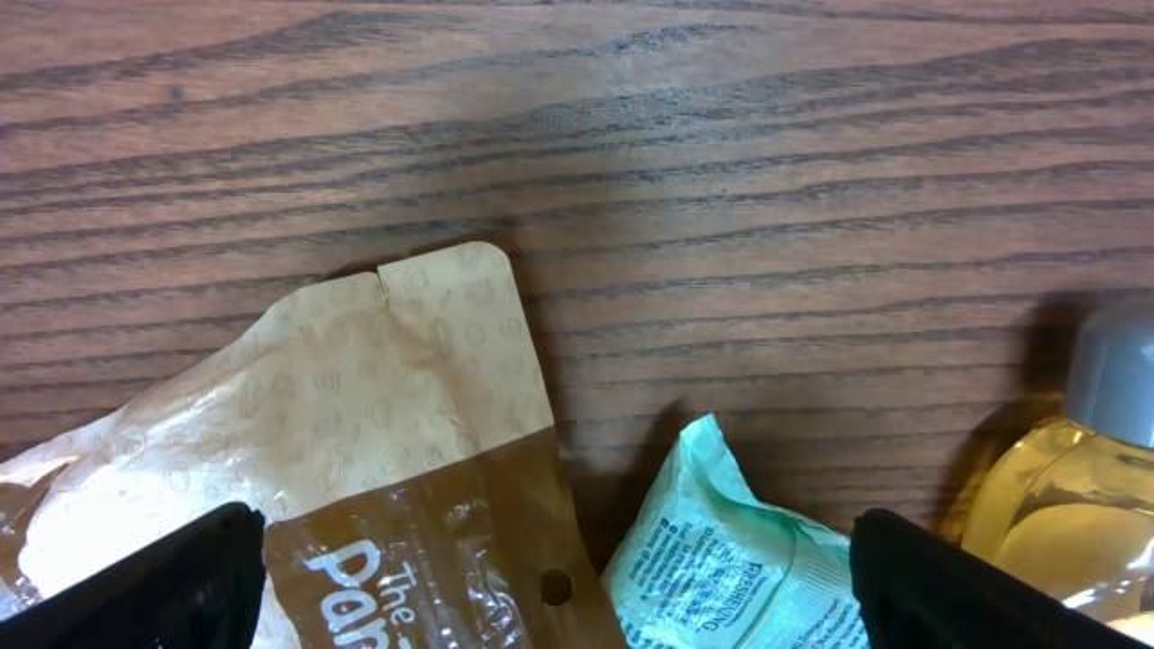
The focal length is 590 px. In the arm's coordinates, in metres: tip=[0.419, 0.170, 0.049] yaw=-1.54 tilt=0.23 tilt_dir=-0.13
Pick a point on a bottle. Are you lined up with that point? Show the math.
Bottle: pixel (1059, 525)
Where the gripper would land: (566, 451)
Gap right in the picture ≈ 0.105 m
Gap up in the picture ≈ -0.014 m
Picture right, in the arm's axes = (cos(yaw), sin(yaw)) = (cos(-1.54), sin(-1.54)) = (0.031, -1.000)
Picture up, in the arm's axes = (-sin(yaw), cos(yaw)) = (1.000, 0.031)
Move = gap right × picture right + gap up × picture up = 0.105 × (0.031, -1.000) + (-0.014) × (1.000, 0.031) = (-0.011, -0.105) m
Target = tip + move = (0.419, 0.170) + (-0.011, -0.105) = (0.408, 0.065) m
Distance to move = √((-0.011)² + (-0.105)²) = 0.106 m
Lined up (within 0.02 m)? 0.106 ≥ 0.02, so no
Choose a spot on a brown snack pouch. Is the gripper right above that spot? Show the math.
Brown snack pouch: pixel (363, 420)
Where the gripper would land: (566, 451)
Gap right in the picture ≈ -0.041 m
Gap up in the picture ≈ 0.010 m
Picture right, in the arm's axes = (cos(yaw), sin(yaw)) = (cos(-1.54), sin(-1.54)) = (0.031, -1.000)
Picture up, in the arm's axes = (-sin(yaw), cos(yaw)) = (1.000, 0.031)
Move = gap right × picture right + gap up × picture up = -0.041 × (0.031, -1.000) + 0.010 × (1.000, 0.031) = (0.009, 0.041) m
Target = tip + move = (0.419, 0.170) + (0.009, 0.041) = (0.428, 0.211) m
Distance to move = √(0.009² + 0.041²) = 0.042 m
Lined up (within 0.02 m)? 0.042 ≥ 0.02, so no
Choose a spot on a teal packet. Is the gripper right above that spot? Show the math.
Teal packet: pixel (727, 574)
Where the gripper would land: (566, 451)
Gap right in the picture ≈ 0.033 m
Gap up in the picture ≈ -0.023 m
Picture right, in the arm's axes = (cos(yaw), sin(yaw)) = (cos(-1.54), sin(-1.54)) = (0.031, -1.000)
Picture up, in the arm's axes = (-sin(yaw), cos(yaw)) = (1.000, 0.031)
Move = gap right × picture right + gap up × picture up = 0.033 × (0.031, -1.000) + (-0.023) × (1.000, 0.031) = (-0.022, -0.034) m
Target = tip + move = (0.419, 0.170) + (-0.022, -0.034) = (0.397, 0.136) m
Distance to move = √((-0.022)² + (-0.034)²) = 0.040 m
Lined up (within 0.02 m)? 0.040 ≥ 0.02, so no
